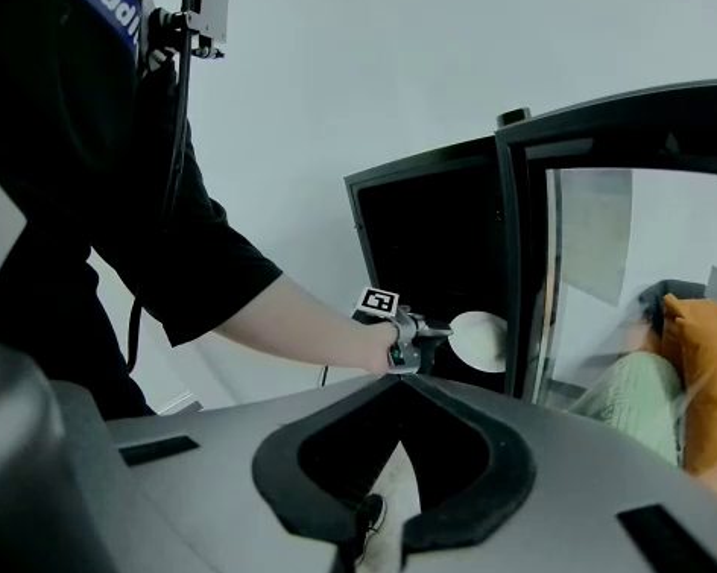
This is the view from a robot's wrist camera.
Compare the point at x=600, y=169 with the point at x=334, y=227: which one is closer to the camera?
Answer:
Checking the point at x=600, y=169 against the point at x=334, y=227, the one with less depth is the point at x=600, y=169.
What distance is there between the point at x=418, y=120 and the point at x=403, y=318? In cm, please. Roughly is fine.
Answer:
Between the point at x=418, y=120 and the point at x=403, y=318, the distance is 80 cm.
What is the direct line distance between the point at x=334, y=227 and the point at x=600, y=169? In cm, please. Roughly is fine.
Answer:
The point at x=334, y=227 and the point at x=600, y=169 sit about 78 cm from each other.
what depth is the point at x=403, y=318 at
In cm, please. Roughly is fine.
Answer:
Seen from the camera, the point at x=403, y=318 lies at a depth of 36 cm.
